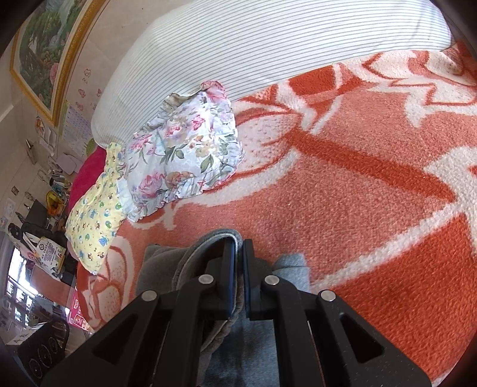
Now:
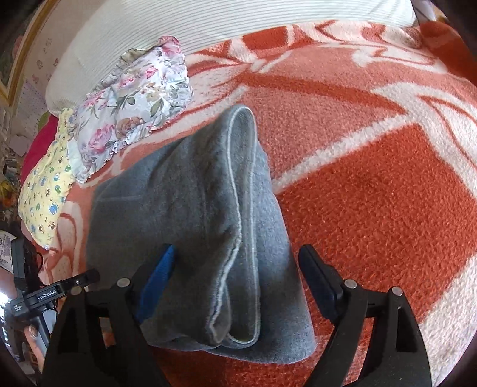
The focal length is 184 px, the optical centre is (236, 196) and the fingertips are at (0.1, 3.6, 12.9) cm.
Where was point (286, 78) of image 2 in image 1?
[339, 147]
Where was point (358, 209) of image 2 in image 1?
[378, 324]
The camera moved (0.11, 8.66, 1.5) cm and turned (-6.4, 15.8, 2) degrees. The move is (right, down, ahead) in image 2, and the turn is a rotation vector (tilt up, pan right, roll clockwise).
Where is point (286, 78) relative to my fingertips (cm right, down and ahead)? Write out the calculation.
Match in image 1: (339, 147)
Lens distortion: too large to triangulate
Depth ≈ 24.7 cm
Right of the camera ≈ 8.1 cm
Down from the camera ≈ -19.2 cm
From the fingertips = (right, down, depth) - fingertips = (8.1, -19.2, 24.7) - (0.1, 3.6, 12.9) = (8.0, -22.8, 11.8) cm
Between the fingers? no
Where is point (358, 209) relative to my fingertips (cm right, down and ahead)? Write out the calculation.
Match in image 1: (378, 324)
Lens distortion: too large to triangulate
Depth ≈ 12.4 cm
Right of the camera ≈ 9.8 cm
Down from the camera ≈ 1.1 cm
From the fingertips = (right, down, depth) - fingertips = (9.8, 1.1, 12.4) - (0.1, 3.6, 12.9) = (9.7, -2.5, -0.5) cm
Between the fingers? no
